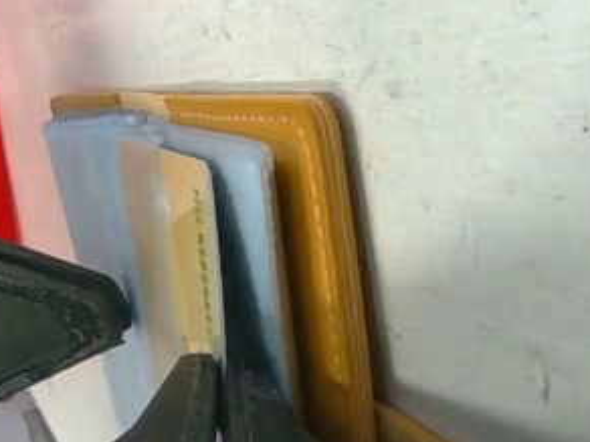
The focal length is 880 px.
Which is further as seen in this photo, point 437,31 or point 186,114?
point 186,114

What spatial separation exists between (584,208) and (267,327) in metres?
0.06

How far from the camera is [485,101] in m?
0.08

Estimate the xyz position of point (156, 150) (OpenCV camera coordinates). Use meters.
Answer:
(-0.025, -0.013, 0.158)

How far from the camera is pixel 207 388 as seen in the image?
128mm

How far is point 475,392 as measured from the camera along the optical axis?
9.8 cm

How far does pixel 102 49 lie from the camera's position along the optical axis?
209 mm

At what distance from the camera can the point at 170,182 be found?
6.02 inches

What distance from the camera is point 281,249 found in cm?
12.7

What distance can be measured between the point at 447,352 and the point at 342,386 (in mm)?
23

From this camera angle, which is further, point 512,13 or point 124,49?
point 124,49

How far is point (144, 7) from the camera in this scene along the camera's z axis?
0.558ft

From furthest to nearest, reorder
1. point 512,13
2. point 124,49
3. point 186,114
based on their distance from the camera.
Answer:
point 124,49
point 186,114
point 512,13

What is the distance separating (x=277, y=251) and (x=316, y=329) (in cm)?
1.2

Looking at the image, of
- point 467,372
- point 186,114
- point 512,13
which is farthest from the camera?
point 186,114

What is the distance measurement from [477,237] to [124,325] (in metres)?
0.13

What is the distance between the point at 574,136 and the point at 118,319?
143 millimetres

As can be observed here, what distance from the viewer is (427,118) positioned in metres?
0.09

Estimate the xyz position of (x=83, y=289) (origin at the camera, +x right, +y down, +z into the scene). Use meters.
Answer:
(-0.049, 0.016, 0.198)

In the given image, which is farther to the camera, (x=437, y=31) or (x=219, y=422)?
(x=219, y=422)

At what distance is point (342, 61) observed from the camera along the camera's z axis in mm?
107

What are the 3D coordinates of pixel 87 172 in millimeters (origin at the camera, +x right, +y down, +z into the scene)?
(-50, -11, 207)
